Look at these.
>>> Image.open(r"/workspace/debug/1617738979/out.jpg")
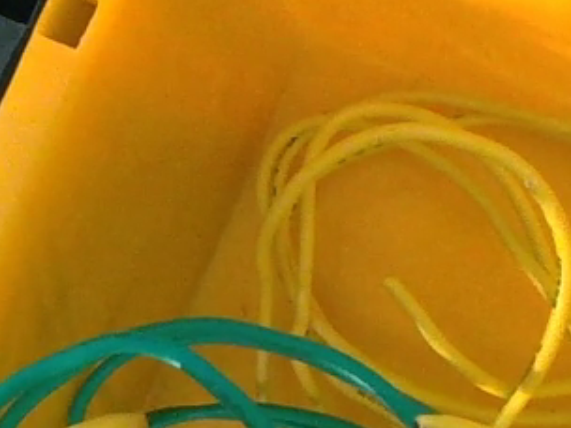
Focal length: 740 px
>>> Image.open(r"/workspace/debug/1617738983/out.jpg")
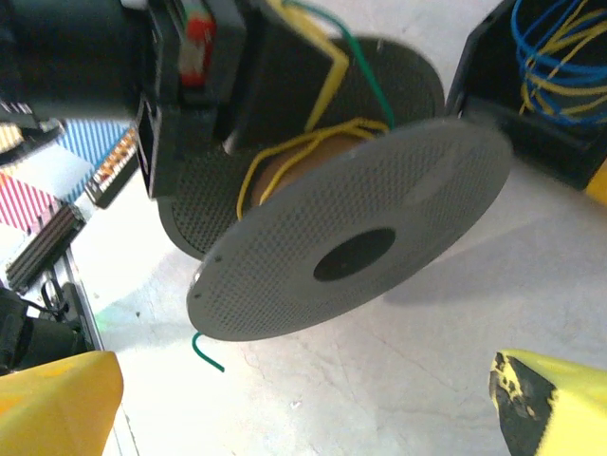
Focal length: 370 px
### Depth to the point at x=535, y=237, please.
about 0.271 meters

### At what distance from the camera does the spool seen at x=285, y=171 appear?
about 0.205 meters

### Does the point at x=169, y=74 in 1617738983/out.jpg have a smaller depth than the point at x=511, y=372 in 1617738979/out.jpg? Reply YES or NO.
YES

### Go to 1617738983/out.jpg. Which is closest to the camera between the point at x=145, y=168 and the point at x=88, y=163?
the point at x=145, y=168

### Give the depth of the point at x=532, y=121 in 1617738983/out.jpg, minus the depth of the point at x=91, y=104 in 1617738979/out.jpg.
0.167 meters

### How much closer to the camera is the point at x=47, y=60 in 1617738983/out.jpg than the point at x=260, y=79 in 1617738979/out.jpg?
0.032 meters

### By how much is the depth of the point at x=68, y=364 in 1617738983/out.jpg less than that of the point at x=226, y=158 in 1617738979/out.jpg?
0.061 meters

